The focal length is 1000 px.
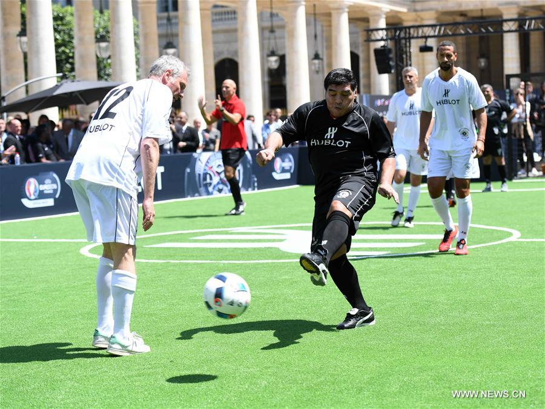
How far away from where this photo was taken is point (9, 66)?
108 ft

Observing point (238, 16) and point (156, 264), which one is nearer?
point (156, 264)

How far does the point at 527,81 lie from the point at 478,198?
311 inches

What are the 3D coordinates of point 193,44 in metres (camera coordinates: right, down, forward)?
(-2.77, -5.61, 35.28)

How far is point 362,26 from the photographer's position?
53.2 m

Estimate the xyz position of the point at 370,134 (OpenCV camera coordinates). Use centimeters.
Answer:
(70, -50, 718)

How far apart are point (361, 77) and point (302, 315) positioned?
49.0m

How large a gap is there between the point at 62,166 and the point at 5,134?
62.1 inches

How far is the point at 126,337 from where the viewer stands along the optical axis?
6469mm

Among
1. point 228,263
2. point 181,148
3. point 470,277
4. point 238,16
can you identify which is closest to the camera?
point 470,277

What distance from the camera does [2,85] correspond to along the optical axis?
32656mm

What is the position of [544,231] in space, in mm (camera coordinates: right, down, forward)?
(3476, 341, 12859)

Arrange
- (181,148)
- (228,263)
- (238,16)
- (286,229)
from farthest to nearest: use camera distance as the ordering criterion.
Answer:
(238,16), (181,148), (286,229), (228,263)

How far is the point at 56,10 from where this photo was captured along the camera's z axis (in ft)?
186

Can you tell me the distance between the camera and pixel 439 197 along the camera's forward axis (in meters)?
11.2

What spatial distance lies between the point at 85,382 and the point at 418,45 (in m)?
48.7

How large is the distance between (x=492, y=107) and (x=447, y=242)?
414 inches

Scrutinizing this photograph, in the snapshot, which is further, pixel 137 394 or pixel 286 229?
pixel 286 229

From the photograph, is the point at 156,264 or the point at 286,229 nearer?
the point at 156,264

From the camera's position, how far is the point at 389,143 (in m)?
7.25

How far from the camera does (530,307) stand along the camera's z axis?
7.56 metres

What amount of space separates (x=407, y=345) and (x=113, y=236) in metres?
1.99

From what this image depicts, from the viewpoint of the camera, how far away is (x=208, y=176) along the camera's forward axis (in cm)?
2281
